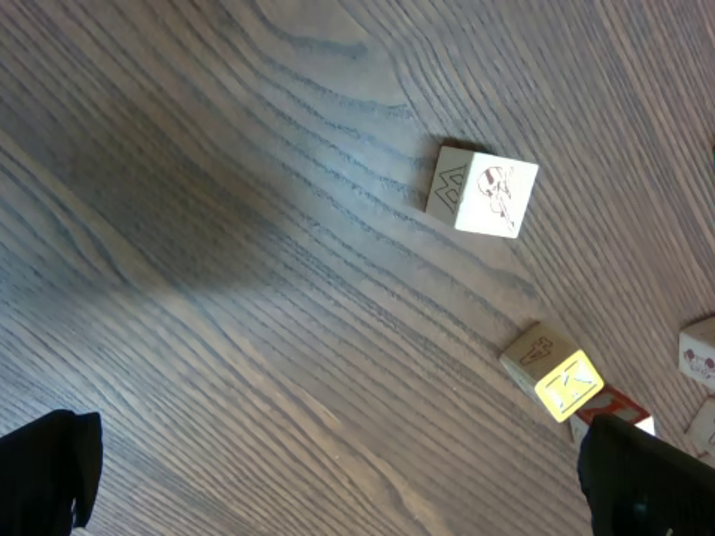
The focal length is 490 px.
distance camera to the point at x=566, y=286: 25.8 cm
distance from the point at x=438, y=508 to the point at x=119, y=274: 22.0 cm
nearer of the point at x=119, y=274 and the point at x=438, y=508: the point at x=119, y=274
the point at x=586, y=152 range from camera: 23.6 cm
